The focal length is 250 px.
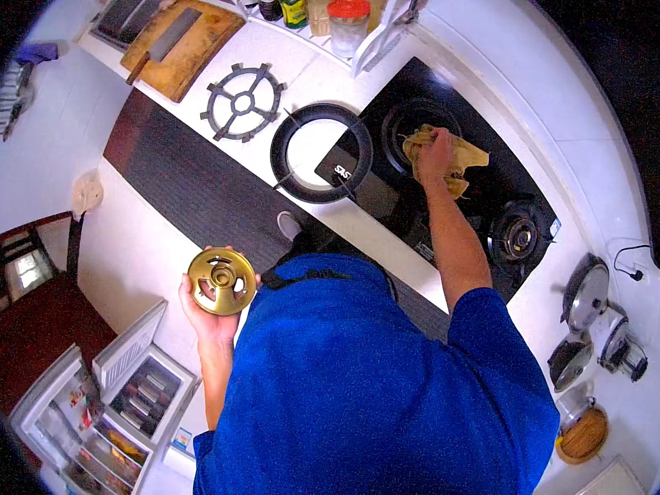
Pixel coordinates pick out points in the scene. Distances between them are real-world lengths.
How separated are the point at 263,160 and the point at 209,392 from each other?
535mm

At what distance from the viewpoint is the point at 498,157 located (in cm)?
58.7

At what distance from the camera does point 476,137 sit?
577mm

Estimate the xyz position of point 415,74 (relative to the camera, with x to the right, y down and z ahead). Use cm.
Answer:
(21.6, -46.4, 53.1)

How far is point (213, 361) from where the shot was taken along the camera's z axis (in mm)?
370

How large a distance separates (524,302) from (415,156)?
0.710 meters

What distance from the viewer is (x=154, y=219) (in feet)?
4.647

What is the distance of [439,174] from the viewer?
1.631 ft

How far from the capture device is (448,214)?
1.456 ft

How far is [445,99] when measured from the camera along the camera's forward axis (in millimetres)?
547

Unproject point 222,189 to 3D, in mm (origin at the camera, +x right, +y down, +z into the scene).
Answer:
(-628, -332, 1345)

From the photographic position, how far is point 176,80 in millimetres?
509

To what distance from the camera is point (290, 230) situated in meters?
1.414

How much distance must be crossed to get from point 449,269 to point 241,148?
0.564m

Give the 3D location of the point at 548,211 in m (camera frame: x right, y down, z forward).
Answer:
(0.717, -0.122, 0.599)

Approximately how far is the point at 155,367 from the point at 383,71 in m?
2.301
